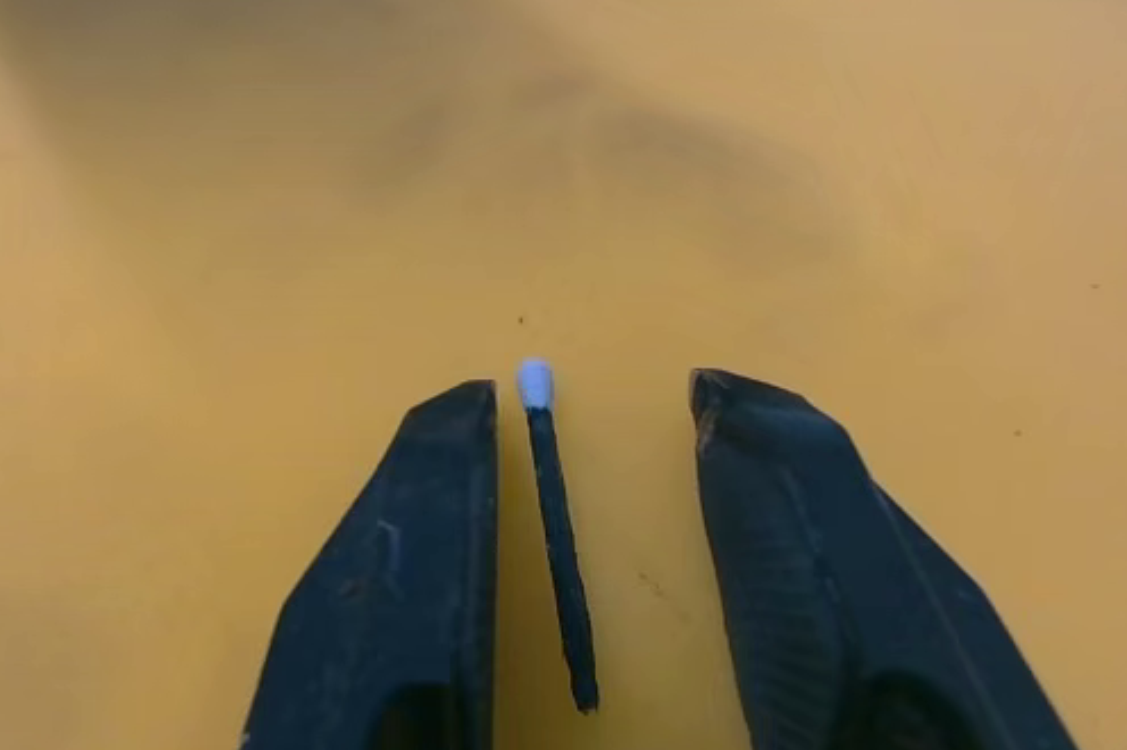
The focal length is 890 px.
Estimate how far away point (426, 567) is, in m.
0.07
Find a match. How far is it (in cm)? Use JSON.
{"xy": [560, 532], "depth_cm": 9.4}
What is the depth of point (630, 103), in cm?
14.2
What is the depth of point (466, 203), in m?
0.13
